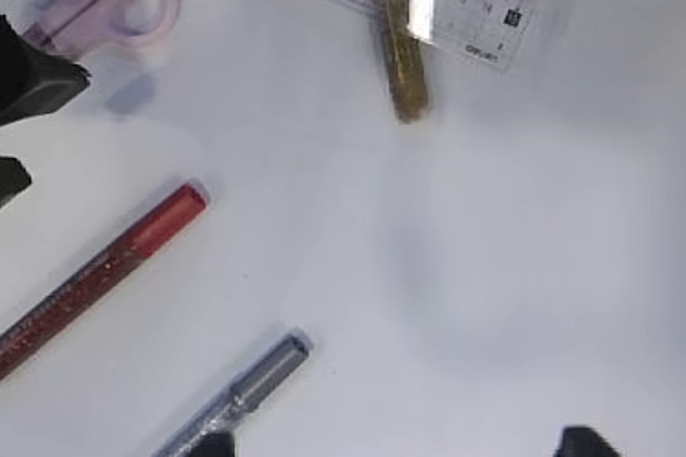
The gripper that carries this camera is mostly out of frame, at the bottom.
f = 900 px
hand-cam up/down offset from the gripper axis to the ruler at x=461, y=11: Up by 2 centimeters
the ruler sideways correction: Right by 3 centimeters
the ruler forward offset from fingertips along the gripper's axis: 24 centimeters
